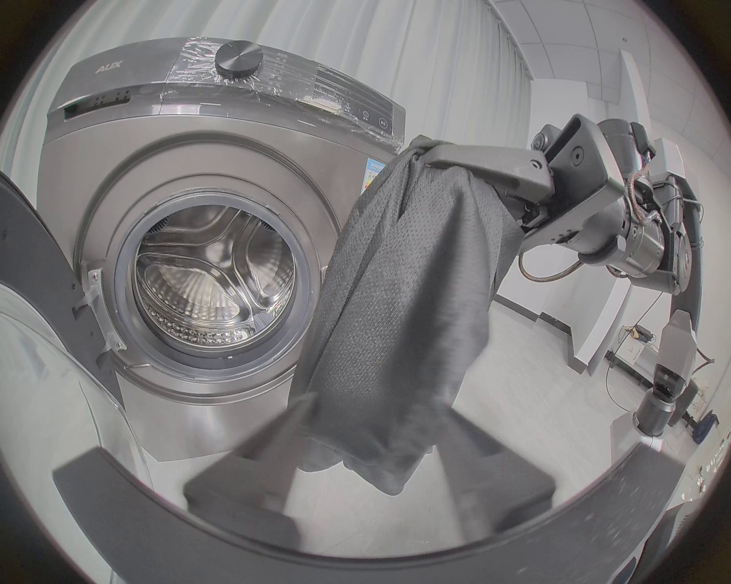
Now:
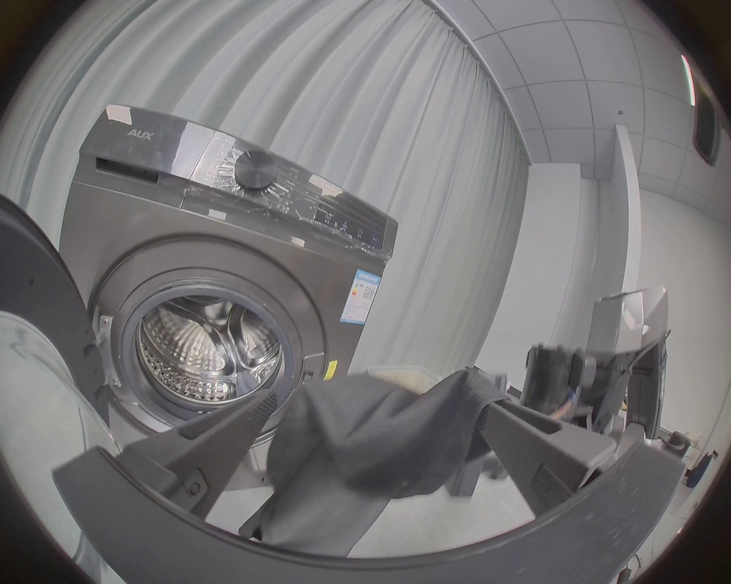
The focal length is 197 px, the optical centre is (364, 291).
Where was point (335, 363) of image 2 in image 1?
hidden
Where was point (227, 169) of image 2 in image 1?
[207, 63]
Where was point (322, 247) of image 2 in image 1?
[325, 131]
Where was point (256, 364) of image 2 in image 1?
[271, 303]
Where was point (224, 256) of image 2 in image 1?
[212, 156]
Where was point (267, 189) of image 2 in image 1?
[254, 75]
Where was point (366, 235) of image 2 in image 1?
[372, 117]
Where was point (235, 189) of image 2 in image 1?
[218, 80]
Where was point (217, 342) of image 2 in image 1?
[226, 286]
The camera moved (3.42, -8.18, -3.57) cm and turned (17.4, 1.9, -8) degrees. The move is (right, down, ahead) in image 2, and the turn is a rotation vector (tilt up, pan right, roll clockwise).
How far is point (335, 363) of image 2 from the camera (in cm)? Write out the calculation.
Same point in image 1: hidden, so can't triangulate
Depth ≈ 41.8 cm
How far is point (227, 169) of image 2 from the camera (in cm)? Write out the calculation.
Same point in image 1: (207, 63)
Lens distortion: too large to triangulate
Depth ≈ 20.8 cm
